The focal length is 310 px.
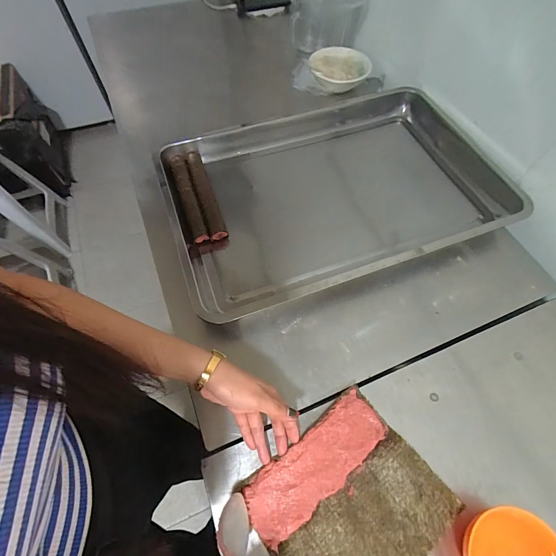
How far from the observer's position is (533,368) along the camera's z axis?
0.440 metres

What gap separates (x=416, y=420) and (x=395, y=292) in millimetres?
196

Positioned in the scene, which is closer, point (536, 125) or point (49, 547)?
point (49, 547)

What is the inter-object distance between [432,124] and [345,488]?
2.300 feet

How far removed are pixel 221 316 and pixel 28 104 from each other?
1.890 m

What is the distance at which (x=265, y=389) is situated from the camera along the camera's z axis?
345mm

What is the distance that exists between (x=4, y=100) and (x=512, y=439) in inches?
80.22

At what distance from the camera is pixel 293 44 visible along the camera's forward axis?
0.792m

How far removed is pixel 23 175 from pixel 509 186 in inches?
69.78

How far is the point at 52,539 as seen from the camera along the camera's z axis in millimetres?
203

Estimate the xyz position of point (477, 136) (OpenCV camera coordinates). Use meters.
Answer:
(0.350, -0.249, 0.543)

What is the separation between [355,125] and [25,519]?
0.734 metres

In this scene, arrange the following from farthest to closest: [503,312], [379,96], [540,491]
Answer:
[379,96] → [503,312] → [540,491]

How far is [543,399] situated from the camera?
42.2 centimetres

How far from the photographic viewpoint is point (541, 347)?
0.452 meters

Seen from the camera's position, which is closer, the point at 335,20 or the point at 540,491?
the point at 540,491

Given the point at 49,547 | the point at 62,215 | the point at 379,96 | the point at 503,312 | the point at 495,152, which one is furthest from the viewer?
the point at 62,215

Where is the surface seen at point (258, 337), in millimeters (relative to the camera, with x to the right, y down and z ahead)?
(-29, 90, 465)

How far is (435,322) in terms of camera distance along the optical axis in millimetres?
481

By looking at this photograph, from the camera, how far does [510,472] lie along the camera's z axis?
0.387 metres

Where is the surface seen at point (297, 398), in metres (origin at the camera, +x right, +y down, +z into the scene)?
(0.026, 0.166, 0.423)

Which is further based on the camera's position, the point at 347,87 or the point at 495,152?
the point at 347,87

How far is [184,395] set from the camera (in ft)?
3.631
